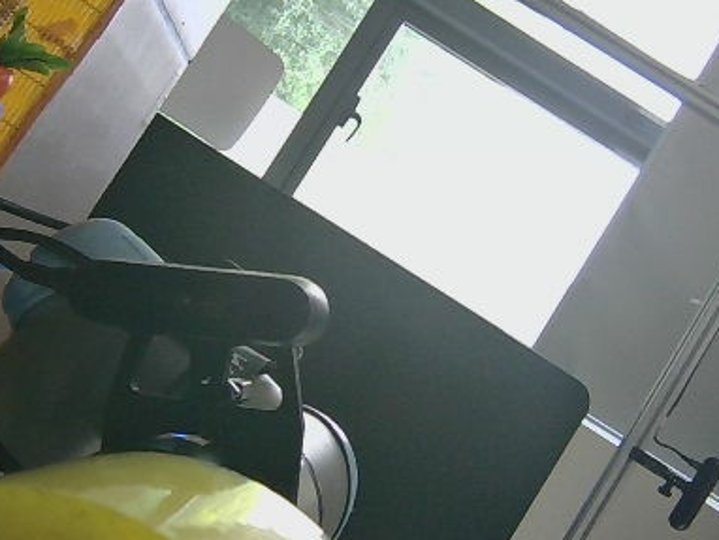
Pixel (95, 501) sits 16 centimeters from the camera.
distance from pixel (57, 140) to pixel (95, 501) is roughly 99 centimeters
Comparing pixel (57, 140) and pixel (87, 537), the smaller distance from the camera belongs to pixel (87, 537).
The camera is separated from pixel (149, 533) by 16 centimeters.
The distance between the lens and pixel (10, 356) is 37 centimeters.
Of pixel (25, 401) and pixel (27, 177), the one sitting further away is pixel (27, 177).
